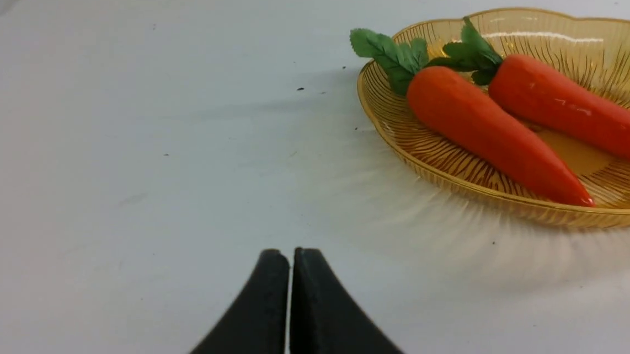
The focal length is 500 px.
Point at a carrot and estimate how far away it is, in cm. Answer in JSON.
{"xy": [452, 106], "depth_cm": 33.4}
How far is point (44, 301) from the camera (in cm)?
27.5
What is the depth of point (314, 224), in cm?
30.6
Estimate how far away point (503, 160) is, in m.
0.31
